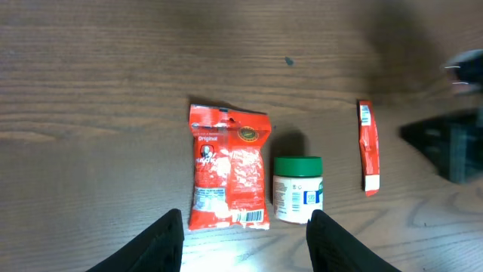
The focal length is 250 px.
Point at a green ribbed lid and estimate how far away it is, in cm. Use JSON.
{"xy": [290, 166], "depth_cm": 31.6}
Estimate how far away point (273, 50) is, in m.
0.374
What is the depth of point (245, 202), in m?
0.324
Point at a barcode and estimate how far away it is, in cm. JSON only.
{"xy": [364, 108], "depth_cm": 41.1}
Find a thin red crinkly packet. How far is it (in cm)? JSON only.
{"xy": [230, 131], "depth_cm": 32.8}
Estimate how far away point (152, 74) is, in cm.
33.0
